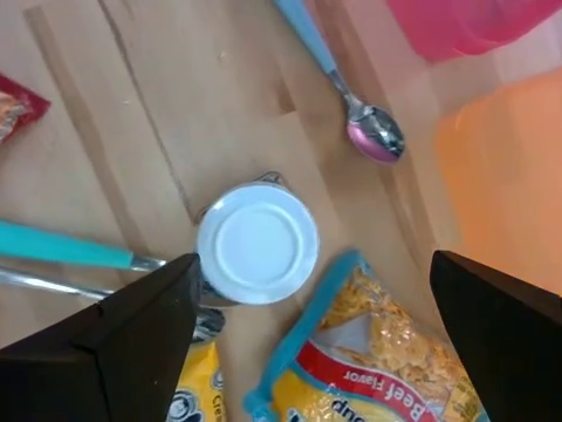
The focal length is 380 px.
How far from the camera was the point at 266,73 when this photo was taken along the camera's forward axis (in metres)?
0.24

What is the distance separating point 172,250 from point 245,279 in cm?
11.9

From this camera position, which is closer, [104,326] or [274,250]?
[104,326]

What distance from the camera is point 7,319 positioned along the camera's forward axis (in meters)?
0.24

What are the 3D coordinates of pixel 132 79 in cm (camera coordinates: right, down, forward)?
(-9.0, -8.0, 23.3)

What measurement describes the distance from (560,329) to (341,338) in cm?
16.6

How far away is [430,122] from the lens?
0.25 m

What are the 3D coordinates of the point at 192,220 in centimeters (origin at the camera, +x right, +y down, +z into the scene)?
(-5.6, 0.6, 24.5)

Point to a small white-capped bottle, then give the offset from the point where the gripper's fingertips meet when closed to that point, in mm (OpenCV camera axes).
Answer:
(258, 247), offset (-21, -4, 32)

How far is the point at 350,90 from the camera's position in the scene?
0.24 m

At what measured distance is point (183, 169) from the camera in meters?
0.24

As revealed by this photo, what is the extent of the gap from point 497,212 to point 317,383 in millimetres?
163

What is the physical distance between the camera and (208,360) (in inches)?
8.95

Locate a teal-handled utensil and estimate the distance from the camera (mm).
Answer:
(27, 245), 229 mm

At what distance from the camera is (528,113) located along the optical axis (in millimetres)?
249

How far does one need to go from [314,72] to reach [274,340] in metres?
0.18

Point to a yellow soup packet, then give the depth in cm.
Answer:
(378, 353), 22.0 cm

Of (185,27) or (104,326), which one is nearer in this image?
(104,326)

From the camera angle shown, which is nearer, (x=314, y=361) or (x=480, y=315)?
(x=480, y=315)

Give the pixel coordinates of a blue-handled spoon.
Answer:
(372, 131)

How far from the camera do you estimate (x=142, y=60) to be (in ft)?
0.76
